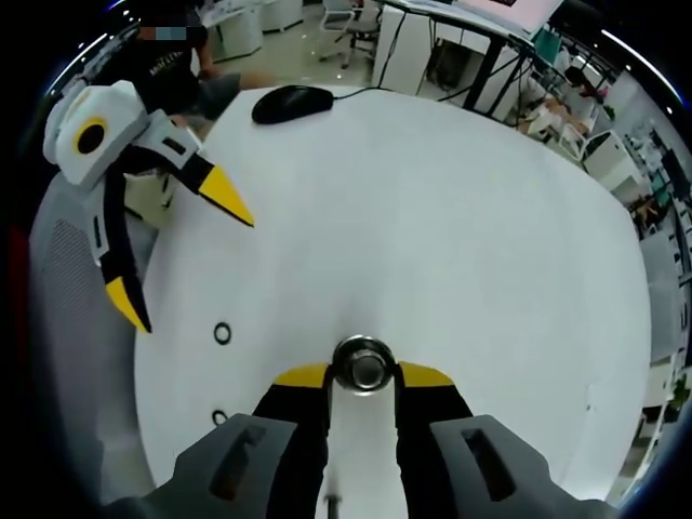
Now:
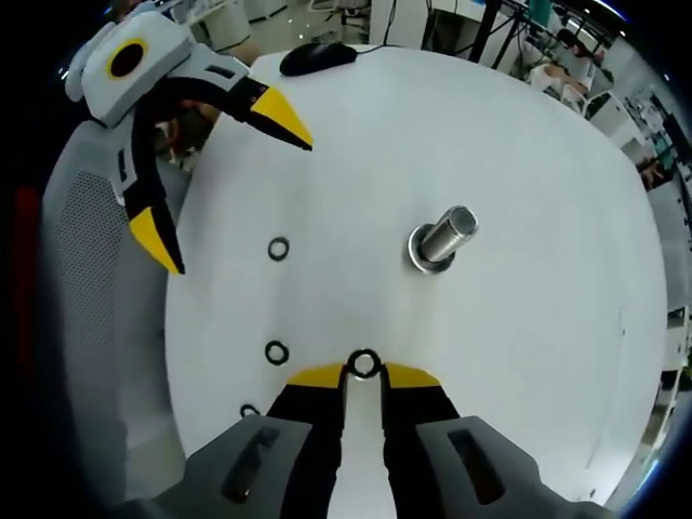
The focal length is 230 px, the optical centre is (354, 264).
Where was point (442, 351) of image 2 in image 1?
[365, 440]
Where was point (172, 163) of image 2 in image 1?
[141, 216]
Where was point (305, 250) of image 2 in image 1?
[246, 336]
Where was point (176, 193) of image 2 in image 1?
[143, 249]
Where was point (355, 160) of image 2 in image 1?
[302, 244]
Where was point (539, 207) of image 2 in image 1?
[505, 295]
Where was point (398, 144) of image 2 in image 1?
[352, 225]
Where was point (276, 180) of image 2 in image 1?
[226, 257]
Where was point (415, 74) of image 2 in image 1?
[395, 125]
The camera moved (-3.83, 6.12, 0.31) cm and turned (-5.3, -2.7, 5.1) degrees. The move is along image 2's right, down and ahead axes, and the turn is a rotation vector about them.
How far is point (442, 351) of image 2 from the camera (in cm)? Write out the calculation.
Match in image 1: (365, 440)
Lens distortion: too large to triangulate
Depth by eye ≈ 15.5 cm
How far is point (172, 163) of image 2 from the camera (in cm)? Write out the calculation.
Match in image 1: (141, 216)
Lens distortion: too large to triangulate
Depth by eye ≈ 17.4 cm
